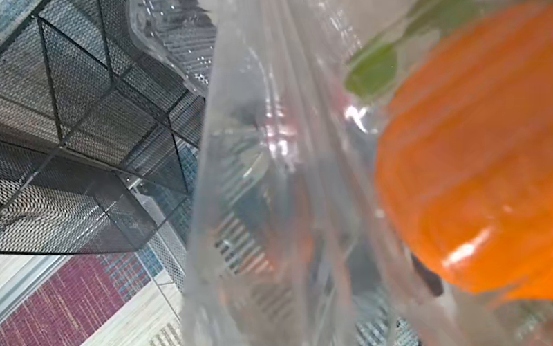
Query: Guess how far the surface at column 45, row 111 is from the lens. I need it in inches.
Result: Somewhere near 23.7 in.
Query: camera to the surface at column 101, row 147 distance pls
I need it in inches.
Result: It's about 28.4 in away.
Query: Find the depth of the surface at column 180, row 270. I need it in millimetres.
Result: Approximately 793 mm.
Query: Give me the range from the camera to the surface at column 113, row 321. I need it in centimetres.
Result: It's roughly 83.8 cm from the lens.
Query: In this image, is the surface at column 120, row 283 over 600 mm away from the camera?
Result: Yes.
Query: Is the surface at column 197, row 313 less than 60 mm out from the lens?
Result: No.
